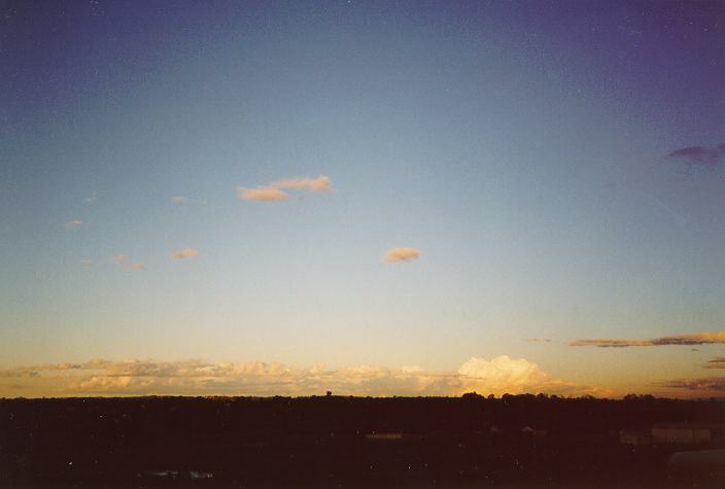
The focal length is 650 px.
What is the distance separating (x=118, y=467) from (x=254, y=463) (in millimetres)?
11495

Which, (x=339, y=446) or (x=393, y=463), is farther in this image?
(x=339, y=446)

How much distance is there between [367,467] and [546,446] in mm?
28942

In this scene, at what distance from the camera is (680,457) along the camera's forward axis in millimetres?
59062

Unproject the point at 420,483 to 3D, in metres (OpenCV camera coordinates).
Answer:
(4.32, 17.76, 48.06)

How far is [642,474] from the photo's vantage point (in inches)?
2074

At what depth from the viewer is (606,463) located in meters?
58.9

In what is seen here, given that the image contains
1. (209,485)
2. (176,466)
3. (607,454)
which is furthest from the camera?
(607,454)

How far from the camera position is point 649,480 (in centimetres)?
4938

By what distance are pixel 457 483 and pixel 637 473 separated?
16.5m

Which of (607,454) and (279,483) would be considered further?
(607,454)

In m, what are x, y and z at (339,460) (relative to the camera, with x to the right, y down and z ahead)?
(-2.19, 20.40, 61.00)

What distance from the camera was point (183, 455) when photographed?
64812 millimetres

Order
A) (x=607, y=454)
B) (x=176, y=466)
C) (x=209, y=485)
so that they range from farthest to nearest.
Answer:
(x=607, y=454) → (x=176, y=466) → (x=209, y=485)

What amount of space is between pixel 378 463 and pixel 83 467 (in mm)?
25727

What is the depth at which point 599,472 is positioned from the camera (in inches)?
2122

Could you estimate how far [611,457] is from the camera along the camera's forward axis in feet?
209

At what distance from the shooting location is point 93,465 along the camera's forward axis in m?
56.8

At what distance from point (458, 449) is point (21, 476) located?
4292 cm

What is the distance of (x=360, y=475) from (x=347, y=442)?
26.8 metres

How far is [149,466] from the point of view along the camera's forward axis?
5634 cm

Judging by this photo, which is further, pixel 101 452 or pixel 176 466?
pixel 101 452

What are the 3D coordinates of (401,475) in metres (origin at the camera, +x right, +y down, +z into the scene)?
(3.12, 18.66, 52.31)
